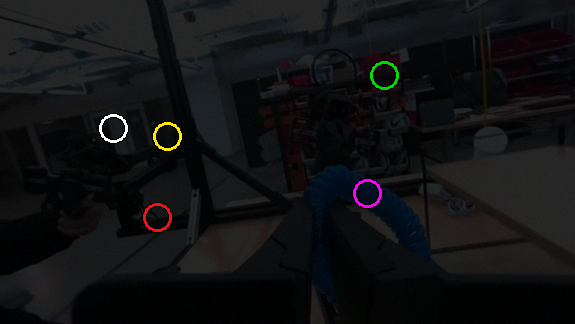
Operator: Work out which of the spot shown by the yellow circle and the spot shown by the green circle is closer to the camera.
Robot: spot shown by the green circle
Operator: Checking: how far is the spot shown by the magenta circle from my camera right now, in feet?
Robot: 0.3
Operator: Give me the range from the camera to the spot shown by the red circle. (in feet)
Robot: 2.9
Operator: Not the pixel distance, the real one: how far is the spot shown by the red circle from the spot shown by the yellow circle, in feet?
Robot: 13.5
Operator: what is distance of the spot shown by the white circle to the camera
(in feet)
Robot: 15.0
